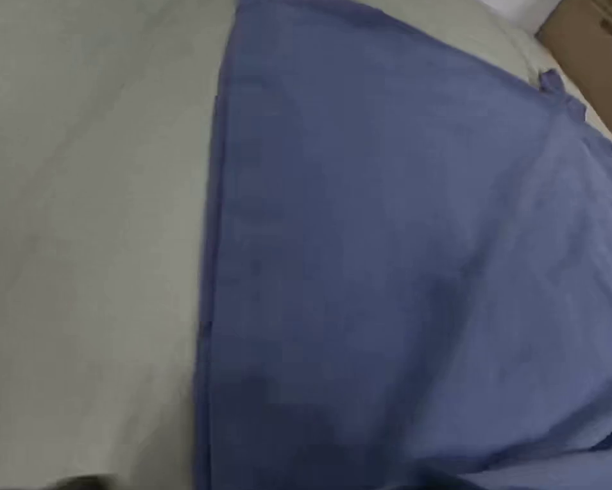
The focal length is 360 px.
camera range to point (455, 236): 0.199 metres
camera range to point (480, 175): 0.248 metres
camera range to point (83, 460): 0.092 metres
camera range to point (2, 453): 0.082 metres
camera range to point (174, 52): 0.224 metres
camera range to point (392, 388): 0.136 metres
